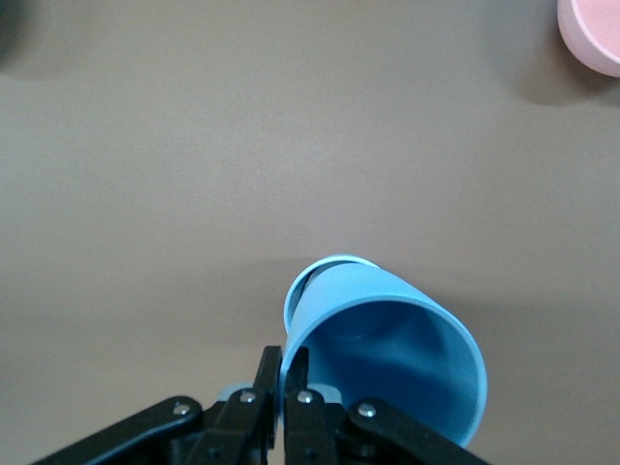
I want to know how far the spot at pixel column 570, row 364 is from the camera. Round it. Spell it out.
thirty-four centimetres
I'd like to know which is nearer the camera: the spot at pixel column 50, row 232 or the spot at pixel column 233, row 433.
the spot at pixel column 233, row 433
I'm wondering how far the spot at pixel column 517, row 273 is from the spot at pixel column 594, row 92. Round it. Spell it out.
seventeen centimetres
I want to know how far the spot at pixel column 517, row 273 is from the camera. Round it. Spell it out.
thirty-four centimetres
